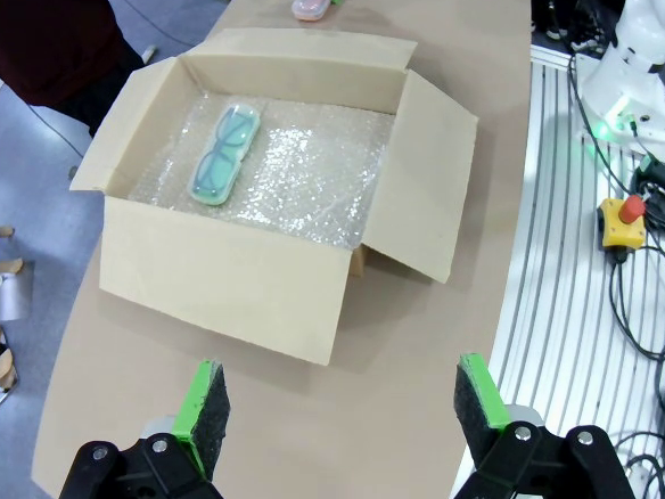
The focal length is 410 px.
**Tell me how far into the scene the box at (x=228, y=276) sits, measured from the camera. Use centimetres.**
Close to 45.7 cm.

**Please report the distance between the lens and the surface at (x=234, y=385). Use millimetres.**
491 mm, roughly.

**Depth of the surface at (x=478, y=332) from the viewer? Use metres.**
The camera is 0.472 m from the surface at (x=478, y=332).

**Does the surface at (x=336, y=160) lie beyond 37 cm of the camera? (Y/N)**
Y

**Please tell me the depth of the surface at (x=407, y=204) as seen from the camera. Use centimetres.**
That's 44.2 cm.

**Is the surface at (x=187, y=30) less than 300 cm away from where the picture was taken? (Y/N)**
Y

